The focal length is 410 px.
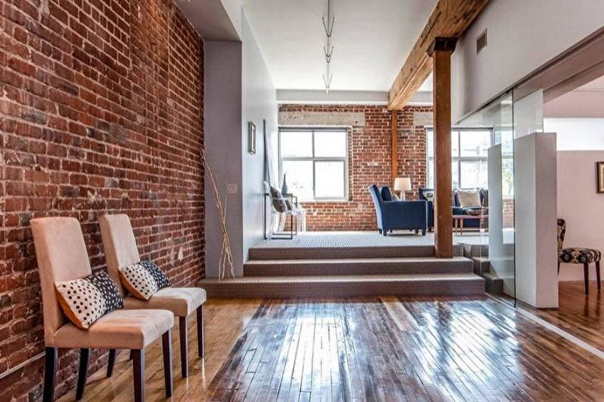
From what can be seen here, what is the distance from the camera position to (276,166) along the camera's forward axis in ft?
30.8

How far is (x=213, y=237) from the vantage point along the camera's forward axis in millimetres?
5188

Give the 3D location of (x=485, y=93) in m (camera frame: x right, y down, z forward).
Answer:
(2.22, -1.30, 4.91)

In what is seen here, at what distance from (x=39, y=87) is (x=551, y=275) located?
15.5ft

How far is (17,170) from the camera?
2049 millimetres

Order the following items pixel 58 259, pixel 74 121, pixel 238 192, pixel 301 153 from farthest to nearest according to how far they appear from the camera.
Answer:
1. pixel 301 153
2. pixel 238 192
3. pixel 74 121
4. pixel 58 259

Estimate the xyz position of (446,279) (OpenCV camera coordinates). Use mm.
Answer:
(1787, 969, 5023)

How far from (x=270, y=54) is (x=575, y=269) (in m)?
5.62

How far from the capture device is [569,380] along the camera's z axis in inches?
101

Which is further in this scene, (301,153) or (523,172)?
(301,153)

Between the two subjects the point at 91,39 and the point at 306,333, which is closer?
the point at 91,39

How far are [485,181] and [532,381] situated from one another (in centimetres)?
342

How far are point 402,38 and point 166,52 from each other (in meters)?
3.68

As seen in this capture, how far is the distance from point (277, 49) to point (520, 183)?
13.5 feet

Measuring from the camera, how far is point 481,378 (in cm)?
259

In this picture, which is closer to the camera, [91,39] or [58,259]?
[58,259]

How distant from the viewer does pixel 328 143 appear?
390 inches

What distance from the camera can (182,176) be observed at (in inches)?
174

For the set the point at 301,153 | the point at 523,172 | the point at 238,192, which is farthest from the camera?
the point at 301,153

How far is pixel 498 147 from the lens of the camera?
4.88 metres

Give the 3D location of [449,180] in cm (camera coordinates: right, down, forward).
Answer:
(199, -28, 548)

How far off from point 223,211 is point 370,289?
2077mm

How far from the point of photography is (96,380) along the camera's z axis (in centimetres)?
262
